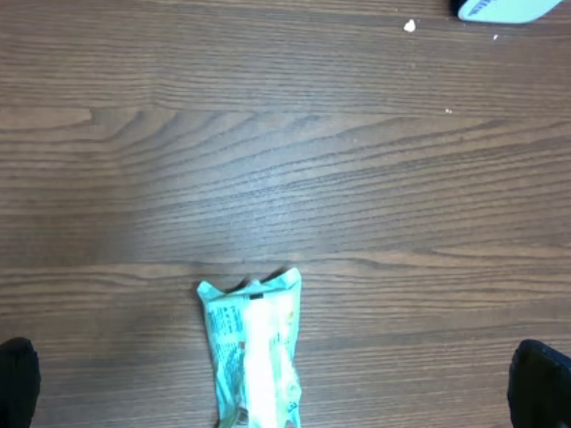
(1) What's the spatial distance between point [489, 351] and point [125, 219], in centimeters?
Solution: about 34.3 cm
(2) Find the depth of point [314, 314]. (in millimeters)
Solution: about 380 mm
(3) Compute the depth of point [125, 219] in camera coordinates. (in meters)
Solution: about 0.346 m
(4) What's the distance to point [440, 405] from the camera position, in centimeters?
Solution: about 40.6 cm
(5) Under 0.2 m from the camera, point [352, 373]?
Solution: no
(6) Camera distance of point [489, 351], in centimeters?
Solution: about 41.8 cm
